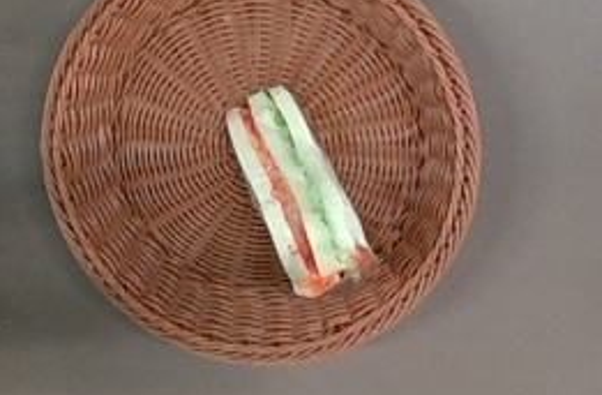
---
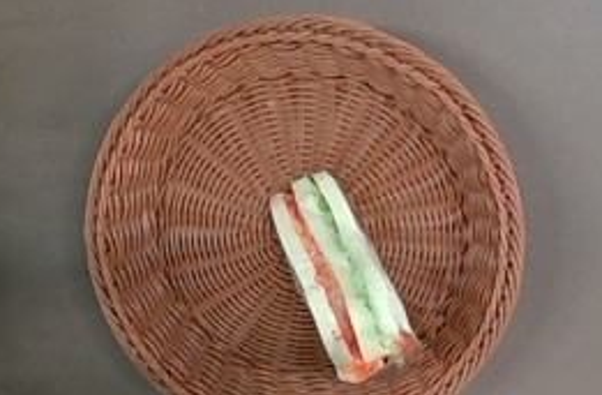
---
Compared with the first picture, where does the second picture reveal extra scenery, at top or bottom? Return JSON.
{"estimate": "top"}
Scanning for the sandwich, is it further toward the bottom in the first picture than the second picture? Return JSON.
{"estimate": "no"}
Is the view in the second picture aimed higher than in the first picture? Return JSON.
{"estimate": "yes"}
